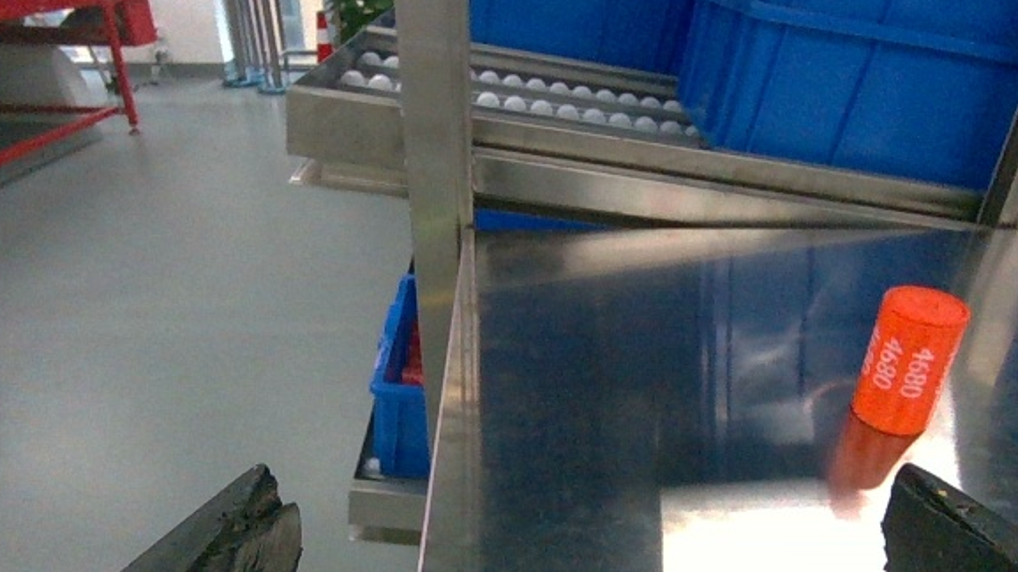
### How long is the capacitor at pixel [909, 361] please? No need to be exact. Tell me briefly.
Roughly 94 mm.

### What depth does the camera see the capacitor at pixel [909, 361] at? No need to be exact. Answer in a sentence.
That's 421 mm.

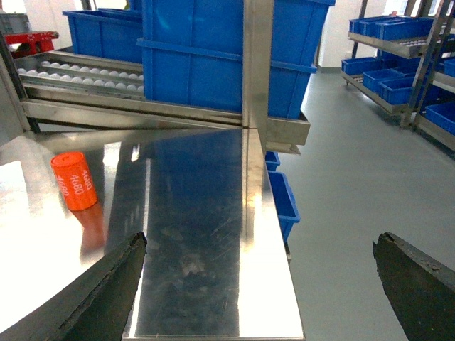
### What depth does the camera see the capacitor at pixel [73, 180] at? No need to be exact. Answer in a sentence.
That's 424 mm.

